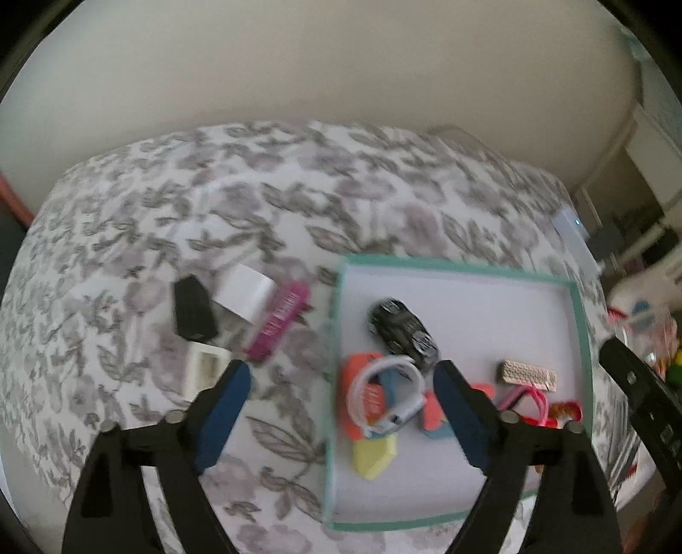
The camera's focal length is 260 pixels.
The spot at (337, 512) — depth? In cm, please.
Looks like 16.9 centimetres.
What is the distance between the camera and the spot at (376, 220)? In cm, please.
The spot at (376, 220) sits about 28.1 centimetres away.
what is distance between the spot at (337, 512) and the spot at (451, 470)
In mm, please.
Best guess: 109 millimetres.
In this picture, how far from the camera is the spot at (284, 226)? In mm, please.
278 millimetres, roughly.
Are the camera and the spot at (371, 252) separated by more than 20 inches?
Nope
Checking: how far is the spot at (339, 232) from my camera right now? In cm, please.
Close to 27.6 centimetres.
